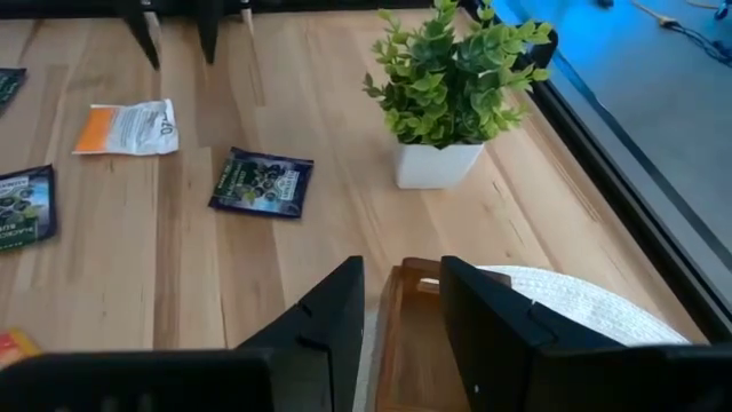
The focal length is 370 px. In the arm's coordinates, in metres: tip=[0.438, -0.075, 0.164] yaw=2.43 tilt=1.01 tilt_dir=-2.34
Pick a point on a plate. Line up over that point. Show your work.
Plate: at (572, 302)
Where the gripper would land: (368, 380)
Error right in the image ≈ 0.168 m
Error up in the image ≈ 0.070 m
Image right, in the arm's axes = (cos(yaw), sin(yaw)) = (cos(2.43), sin(2.43)) = (-0.757, 0.653)
Image up, in the arm's axes = (-sin(yaw), cos(yaw)) = (-0.653, -0.757)
Move = error right × image right + error up × image up = 0.168 × (-0.757, 0.653) + 0.070 × (-0.653, -0.757) = (-0.173, 0.057) m
Target = tip + move = (0.438, -0.075) + (-0.173, 0.057) = (0.265, -0.018) m
Length of the move = √((-0.173)² + 0.057²) = 0.182 m
Lined up already (within 0.02 m)? 0.182 ≥ 0.02, so no
